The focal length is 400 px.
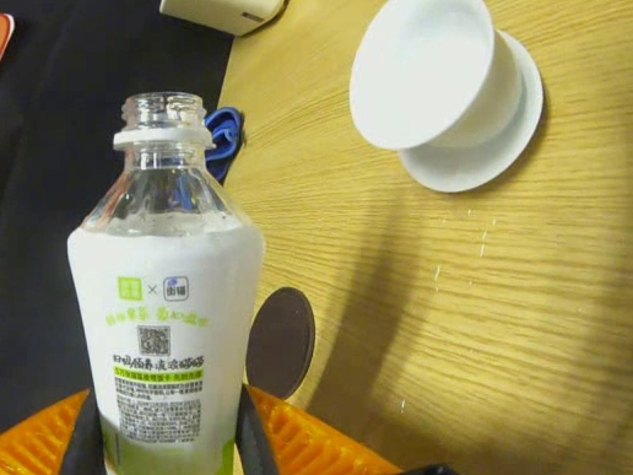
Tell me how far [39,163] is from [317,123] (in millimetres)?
415

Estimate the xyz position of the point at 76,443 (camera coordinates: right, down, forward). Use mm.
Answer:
(-57, 66, 78)

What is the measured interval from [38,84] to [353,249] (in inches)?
20.85

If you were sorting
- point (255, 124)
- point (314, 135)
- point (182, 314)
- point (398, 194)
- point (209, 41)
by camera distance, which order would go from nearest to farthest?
point (182, 314) < point (398, 194) < point (314, 135) < point (255, 124) < point (209, 41)

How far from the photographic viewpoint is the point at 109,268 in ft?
0.263

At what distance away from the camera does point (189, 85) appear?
577mm

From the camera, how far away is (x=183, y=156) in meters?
0.096

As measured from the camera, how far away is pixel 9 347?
0.440 m

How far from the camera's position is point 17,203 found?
0.431m

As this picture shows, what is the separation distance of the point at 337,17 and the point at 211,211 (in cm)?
31.7

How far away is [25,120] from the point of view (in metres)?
0.422

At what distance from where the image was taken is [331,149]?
272 millimetres

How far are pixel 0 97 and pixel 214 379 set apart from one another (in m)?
0.573

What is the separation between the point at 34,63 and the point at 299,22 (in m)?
0.396

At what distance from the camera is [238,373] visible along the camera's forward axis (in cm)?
10.7

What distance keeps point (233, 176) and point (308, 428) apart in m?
0.379

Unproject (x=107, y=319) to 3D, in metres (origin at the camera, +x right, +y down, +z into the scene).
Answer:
(-0.050, 0.024, 0.084)

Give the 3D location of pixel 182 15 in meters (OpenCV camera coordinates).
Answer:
(-0.173, -0.391, 0.491)

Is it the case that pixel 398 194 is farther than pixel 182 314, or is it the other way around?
pixel 398 194

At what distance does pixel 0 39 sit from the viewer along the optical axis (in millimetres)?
369

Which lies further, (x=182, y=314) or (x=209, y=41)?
(x=209, y=41)

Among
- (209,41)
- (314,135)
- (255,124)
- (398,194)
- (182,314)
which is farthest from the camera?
(209,41)
